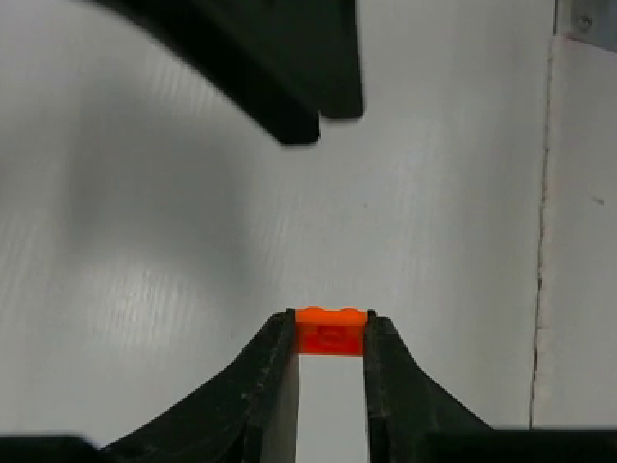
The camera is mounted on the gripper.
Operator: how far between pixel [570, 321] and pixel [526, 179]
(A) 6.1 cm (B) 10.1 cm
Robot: B
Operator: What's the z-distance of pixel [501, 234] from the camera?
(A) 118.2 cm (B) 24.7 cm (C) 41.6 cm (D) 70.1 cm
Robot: C
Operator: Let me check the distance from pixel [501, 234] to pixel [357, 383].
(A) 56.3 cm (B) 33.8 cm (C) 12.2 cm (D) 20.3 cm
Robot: B
